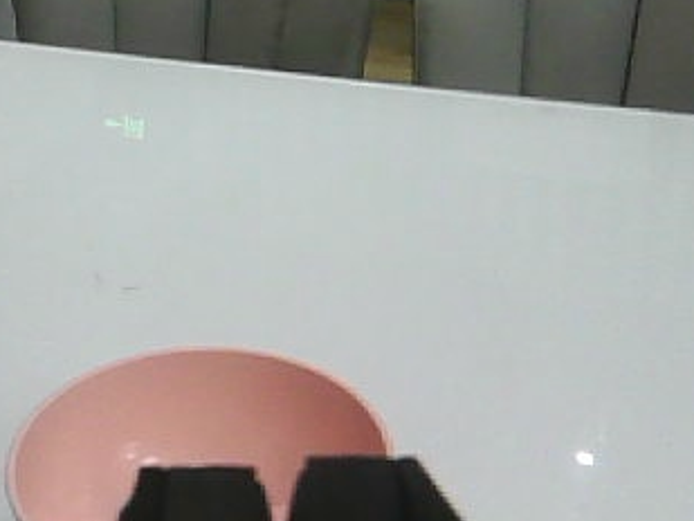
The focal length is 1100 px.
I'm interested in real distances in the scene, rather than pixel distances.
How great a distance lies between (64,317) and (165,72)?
16.39 inches

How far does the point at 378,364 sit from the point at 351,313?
0.051 meters

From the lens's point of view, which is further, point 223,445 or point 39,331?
point 39,331

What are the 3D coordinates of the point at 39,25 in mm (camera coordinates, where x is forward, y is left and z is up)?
(1390, 394, 301)

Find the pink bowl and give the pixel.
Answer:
[196,459]

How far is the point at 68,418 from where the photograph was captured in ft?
1.338

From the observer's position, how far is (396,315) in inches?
23.49

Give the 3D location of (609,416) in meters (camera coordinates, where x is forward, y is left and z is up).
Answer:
(0.526, -0.120, -0.072)

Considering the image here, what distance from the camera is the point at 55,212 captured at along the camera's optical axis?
2.253 feet

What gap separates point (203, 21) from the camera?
144.9 cm

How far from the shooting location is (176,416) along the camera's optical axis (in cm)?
43.5

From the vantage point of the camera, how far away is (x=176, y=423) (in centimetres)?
43.5

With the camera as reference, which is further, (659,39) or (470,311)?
(659,39)

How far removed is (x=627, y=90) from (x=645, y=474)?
0.902 m

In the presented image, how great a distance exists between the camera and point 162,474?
109 millimetres

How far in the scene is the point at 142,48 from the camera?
145.6 centimetres

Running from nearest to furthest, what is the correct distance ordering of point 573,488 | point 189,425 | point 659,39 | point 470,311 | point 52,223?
1. point 189,425
2. point 573,488
3. point 470,311
4. point 52,223
5. point 659,39

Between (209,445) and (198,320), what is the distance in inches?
5.97
